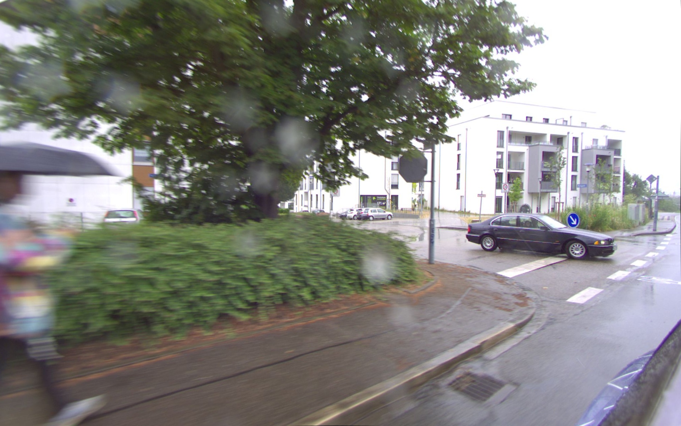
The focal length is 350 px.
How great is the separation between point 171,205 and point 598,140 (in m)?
68.6

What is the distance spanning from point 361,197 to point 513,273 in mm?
47008

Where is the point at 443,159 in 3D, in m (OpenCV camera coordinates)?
(17.83, -7.93, 58.23)

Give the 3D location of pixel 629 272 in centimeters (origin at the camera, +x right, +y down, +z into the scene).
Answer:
(717, 149, 858)

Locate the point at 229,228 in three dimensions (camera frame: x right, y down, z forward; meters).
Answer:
(-2.62, 0.46, 8.65)

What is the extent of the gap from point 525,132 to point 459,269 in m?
54.7

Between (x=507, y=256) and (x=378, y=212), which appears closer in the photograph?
(x=507, y=256)

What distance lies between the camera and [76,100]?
6323mm

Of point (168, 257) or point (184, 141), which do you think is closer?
point (168, 257)

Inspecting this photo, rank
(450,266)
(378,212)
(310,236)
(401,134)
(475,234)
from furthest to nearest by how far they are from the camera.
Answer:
(378,212) → (475,234) → (450,266) → (401,134) → (310,236)

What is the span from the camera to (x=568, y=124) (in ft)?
180

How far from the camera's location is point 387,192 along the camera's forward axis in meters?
56.4

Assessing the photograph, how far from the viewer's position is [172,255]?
3742mm

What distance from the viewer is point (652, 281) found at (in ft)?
24.8

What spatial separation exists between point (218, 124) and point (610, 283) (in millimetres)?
9247

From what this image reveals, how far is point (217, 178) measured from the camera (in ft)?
20.7

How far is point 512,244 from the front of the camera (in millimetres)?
12604

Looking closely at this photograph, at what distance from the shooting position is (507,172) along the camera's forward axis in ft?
168

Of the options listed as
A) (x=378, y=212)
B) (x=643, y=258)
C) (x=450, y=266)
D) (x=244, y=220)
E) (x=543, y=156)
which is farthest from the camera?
(x=543, y=156)

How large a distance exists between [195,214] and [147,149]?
253 centimetres

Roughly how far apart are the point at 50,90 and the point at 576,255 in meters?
13.3

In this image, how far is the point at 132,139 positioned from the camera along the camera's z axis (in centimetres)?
951

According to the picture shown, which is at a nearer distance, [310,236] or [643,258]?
[310,236]
